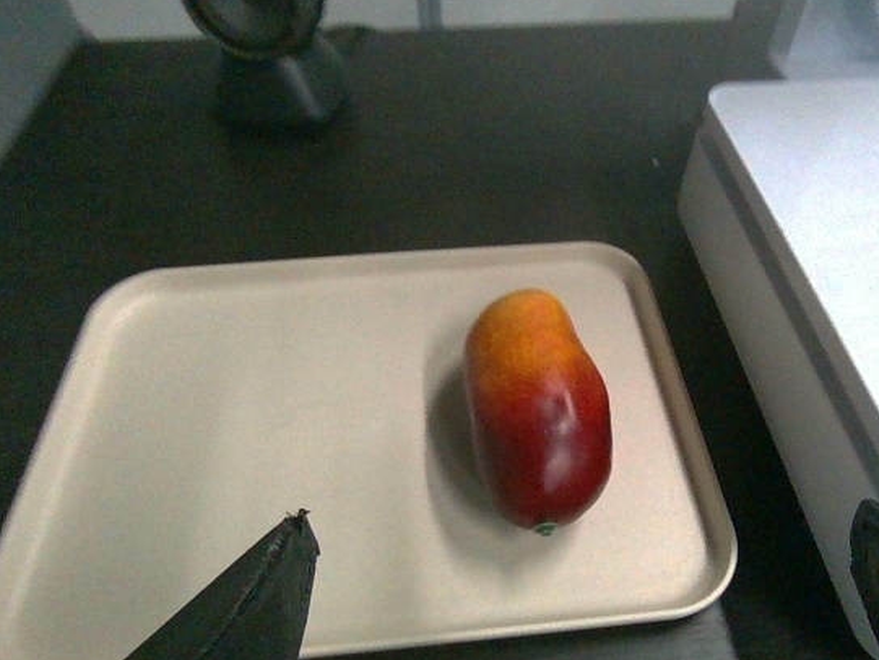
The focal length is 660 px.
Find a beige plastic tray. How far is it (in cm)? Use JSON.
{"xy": [231, 413], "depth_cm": 31.8}
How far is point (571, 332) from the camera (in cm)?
29.1
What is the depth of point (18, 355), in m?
0.34
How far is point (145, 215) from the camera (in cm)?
41.4
